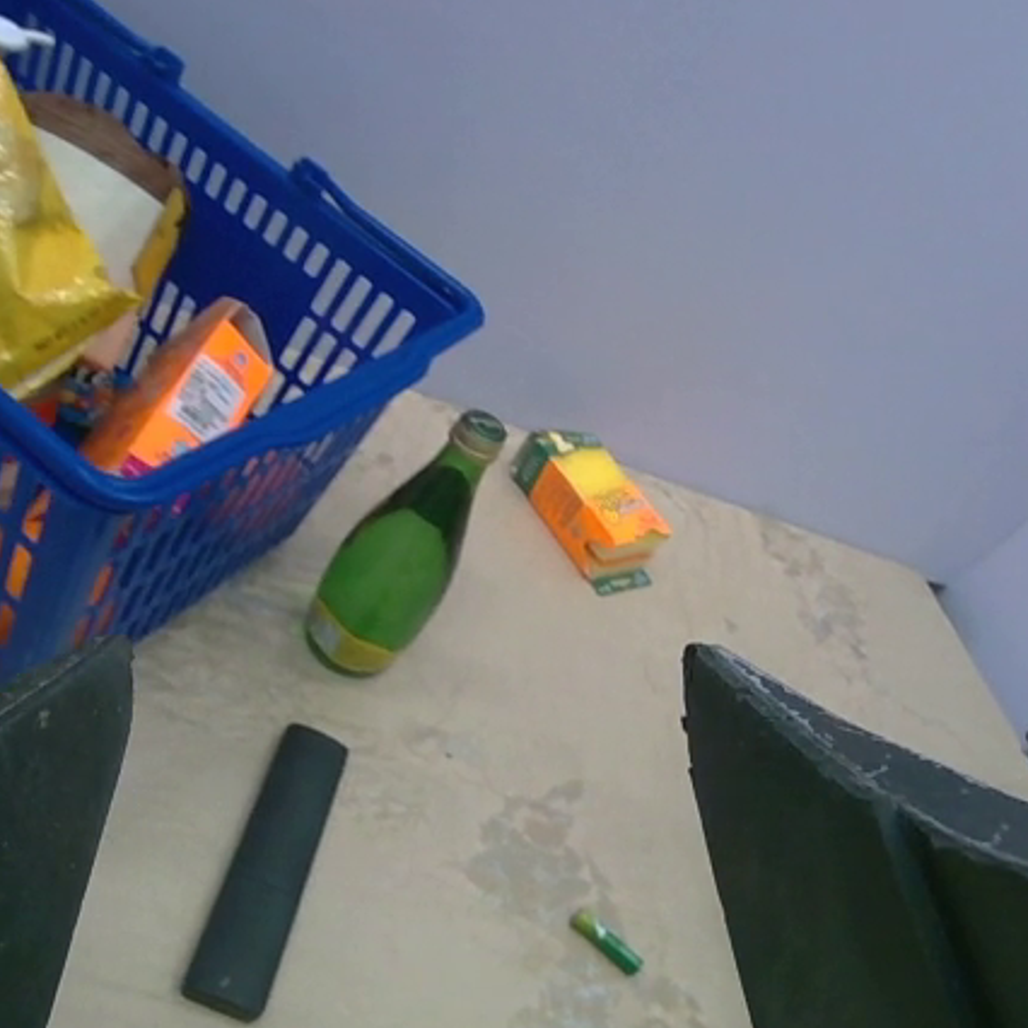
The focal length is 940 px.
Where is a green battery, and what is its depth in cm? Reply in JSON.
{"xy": [582, 920], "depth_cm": 51.8}
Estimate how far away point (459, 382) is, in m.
0.829
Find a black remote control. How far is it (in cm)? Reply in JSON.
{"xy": [235, 964], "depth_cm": 41.1}
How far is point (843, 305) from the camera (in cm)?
80.1
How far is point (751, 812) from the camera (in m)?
0.116
